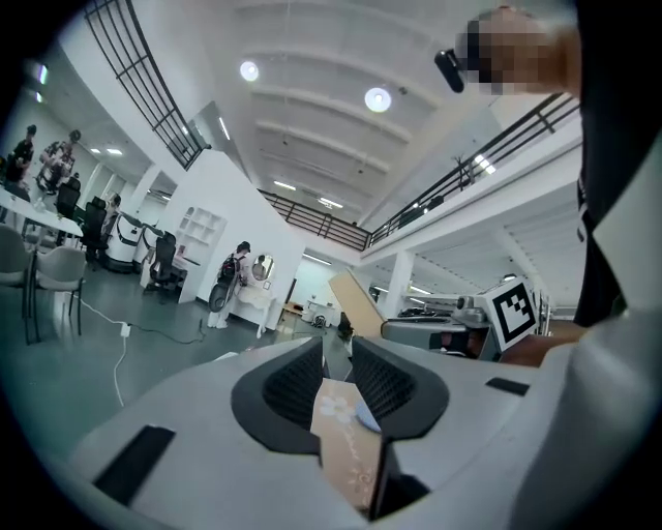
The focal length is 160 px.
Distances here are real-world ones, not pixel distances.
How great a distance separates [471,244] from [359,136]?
490.5cm

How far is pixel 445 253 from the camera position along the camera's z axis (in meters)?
2.769

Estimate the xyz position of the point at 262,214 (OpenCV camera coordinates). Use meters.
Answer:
(-1.568, -1.070, 3.191)

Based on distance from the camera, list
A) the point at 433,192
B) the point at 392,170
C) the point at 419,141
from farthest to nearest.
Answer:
the point at 392,170 > the point at 419,141 > the point at 433,192

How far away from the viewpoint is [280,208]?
5082mm

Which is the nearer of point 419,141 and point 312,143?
point 419,141

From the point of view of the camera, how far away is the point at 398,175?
4.398m

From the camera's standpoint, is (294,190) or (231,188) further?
(294,190)

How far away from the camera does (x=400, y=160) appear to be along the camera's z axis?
14.519 feet

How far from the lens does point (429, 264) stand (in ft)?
11.077

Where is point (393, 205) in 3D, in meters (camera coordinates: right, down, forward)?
(2.471, -2.379, 5.978)

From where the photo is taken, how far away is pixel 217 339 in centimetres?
180.9

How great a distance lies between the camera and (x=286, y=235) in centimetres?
328.0

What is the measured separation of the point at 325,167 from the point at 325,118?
2.174 m

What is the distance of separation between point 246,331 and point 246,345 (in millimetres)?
504

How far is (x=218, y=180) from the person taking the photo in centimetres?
303.3

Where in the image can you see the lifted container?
(357, 302)

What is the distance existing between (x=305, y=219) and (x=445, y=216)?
13.895 feet
